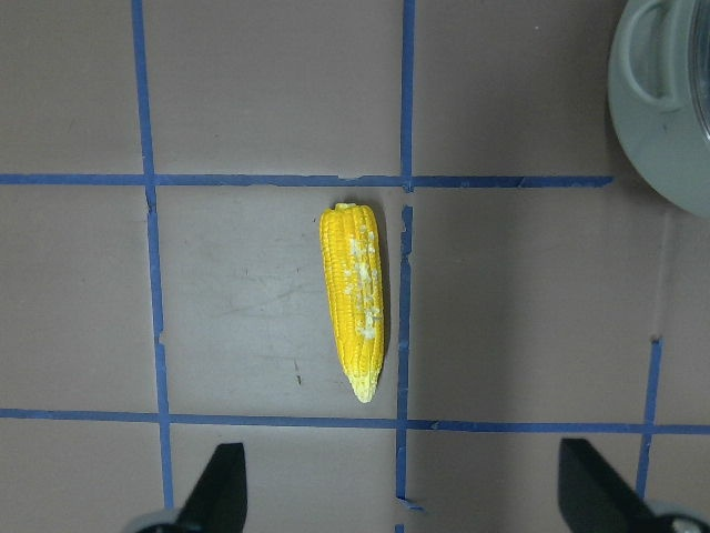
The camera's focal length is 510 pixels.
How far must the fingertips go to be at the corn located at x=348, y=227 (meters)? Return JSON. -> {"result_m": 0.303}
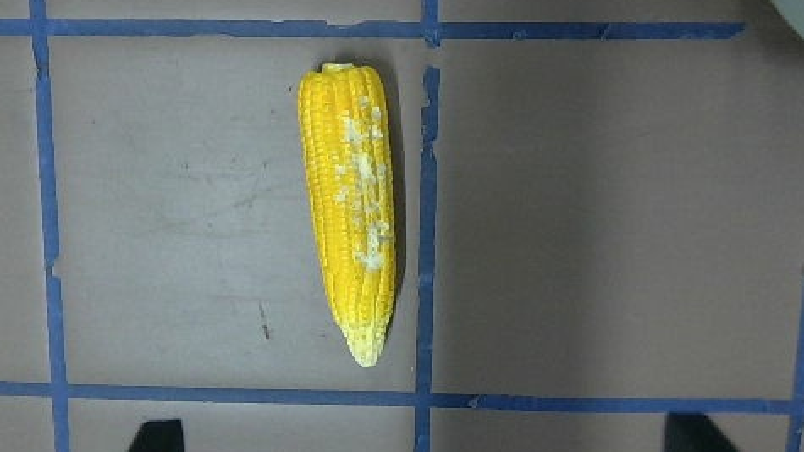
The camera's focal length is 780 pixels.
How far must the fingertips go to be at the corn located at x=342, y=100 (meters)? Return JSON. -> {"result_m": 0.302}
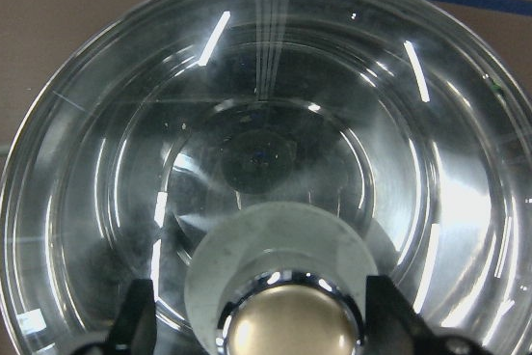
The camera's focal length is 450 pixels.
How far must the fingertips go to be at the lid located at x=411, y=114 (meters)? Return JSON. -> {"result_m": 0.124}
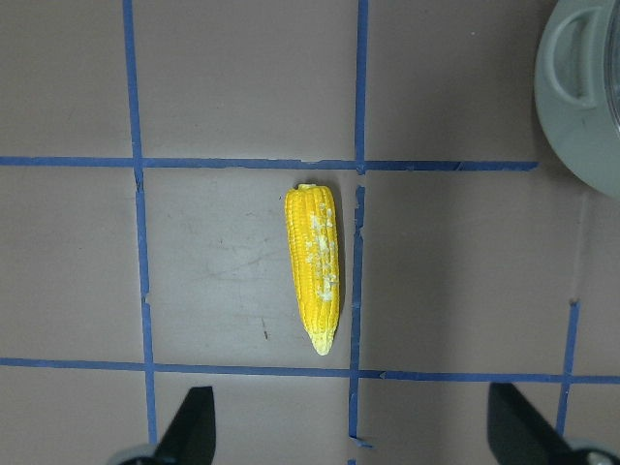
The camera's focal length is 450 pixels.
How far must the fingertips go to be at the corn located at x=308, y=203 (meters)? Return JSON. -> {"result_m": 0.307}
